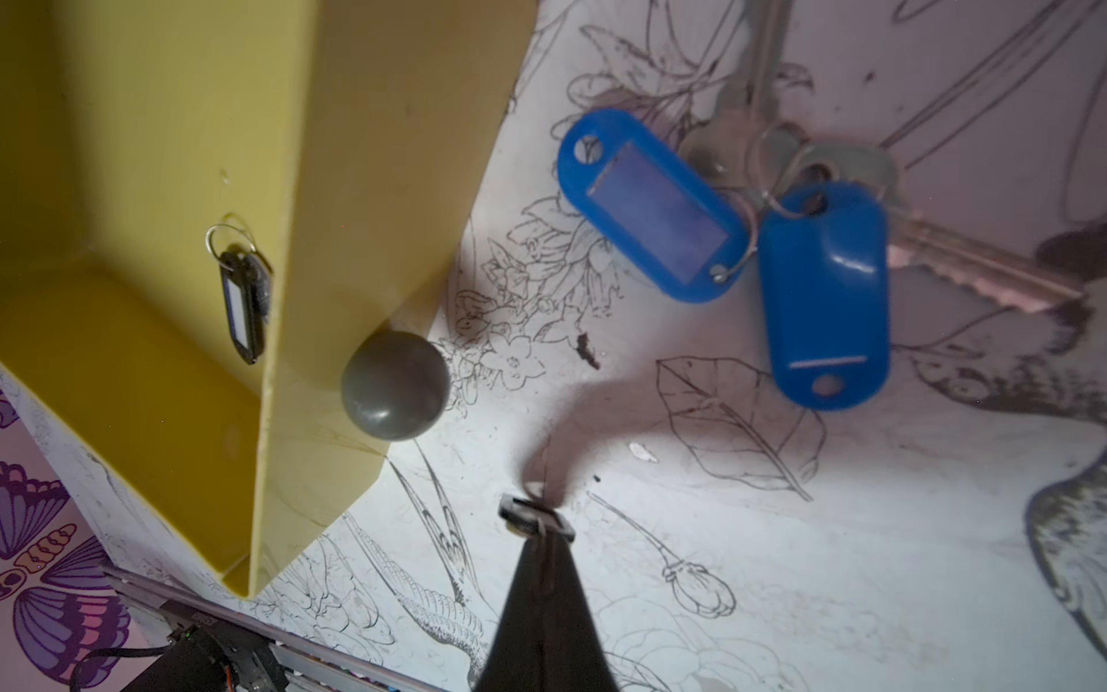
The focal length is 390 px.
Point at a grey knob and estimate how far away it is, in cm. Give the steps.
Location: (394, 376)
Endpoints: (354, 353), (436, 419)
Size in pixels = √((436 − 354)² + (419 − 353)²) = 105 px
Physical size ≈ 2.7 cm
Distance = focal length × physical size ÷ size in pixels = 390 × 2.7 ÷ 105 = 10.0 cm
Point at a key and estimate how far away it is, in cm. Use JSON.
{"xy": [1001, 275], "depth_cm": 7.3}
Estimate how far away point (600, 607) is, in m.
0.149
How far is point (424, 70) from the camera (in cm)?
7.0
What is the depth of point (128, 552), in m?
0.442
